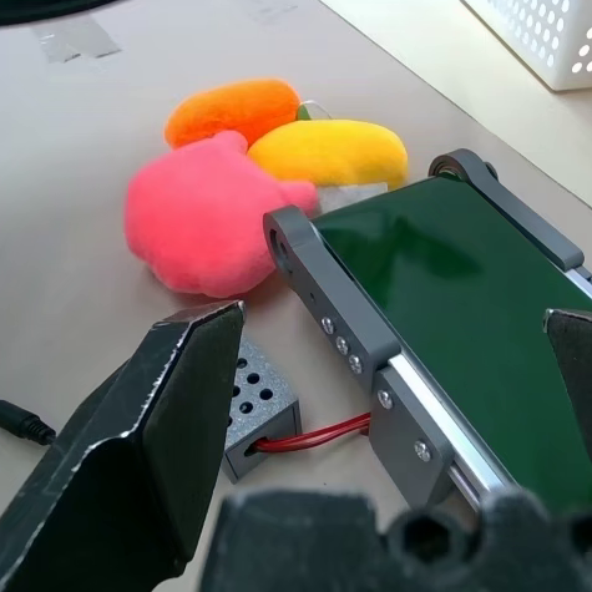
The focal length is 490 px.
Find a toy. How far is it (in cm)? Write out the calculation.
Position in the image: (197, 202)
Edge pixels: (162, 282), (249, 159)
Apparent span = sqrt((249 - 162)**2 + (282 - 159)**2) = 151 px
Actual span ~ 8.3 cm
Depth = focal length * actual span / apparent span = 490 * 8.3 / 151 = 26.9 cm
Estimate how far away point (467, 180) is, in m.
0.259
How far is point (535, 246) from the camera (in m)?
0.233
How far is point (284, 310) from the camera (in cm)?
27.4
